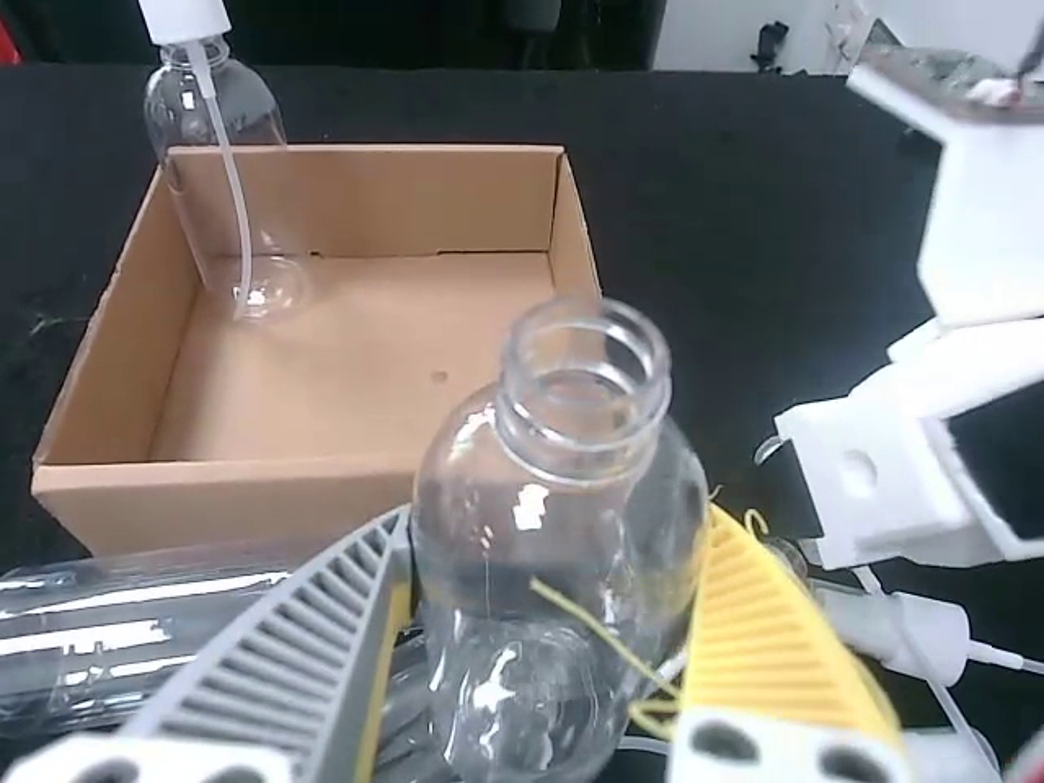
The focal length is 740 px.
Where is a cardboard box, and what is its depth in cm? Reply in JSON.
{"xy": [201, 428], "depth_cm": 27.0}
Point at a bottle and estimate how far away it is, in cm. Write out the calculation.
Location: (204, 98)
Opposite edges: (164, 170), (283, 131)
Apparent span = √((283 - 164)² + (170 - 131)²) = 125 px
Physical span ≈ 4.2 cm
Distance = focal length · physical span / apparent span = 740 · 4.2 / 125 = 24.9 cm
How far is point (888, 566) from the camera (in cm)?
24.6
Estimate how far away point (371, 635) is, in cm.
9.6
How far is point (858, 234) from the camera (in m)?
0.358
